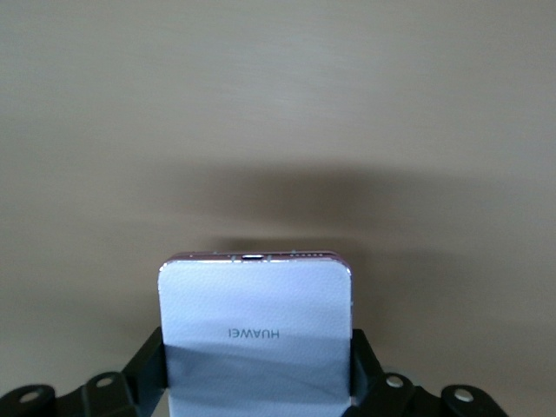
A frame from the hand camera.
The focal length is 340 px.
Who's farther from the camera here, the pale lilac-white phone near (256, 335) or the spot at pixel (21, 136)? spot at pixel (21, 136)
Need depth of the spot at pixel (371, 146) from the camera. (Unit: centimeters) 18
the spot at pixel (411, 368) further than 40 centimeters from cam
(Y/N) N
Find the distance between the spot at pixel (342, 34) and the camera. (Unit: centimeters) 16
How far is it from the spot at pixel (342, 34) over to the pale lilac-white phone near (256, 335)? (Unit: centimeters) 14
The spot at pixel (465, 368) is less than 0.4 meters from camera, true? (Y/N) Y
